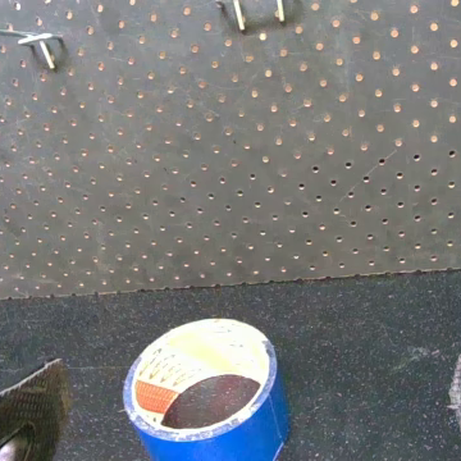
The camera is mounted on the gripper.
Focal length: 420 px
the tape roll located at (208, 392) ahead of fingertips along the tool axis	12.9 cm
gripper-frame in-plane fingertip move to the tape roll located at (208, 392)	left 3.8 cm, down 15.9 cm
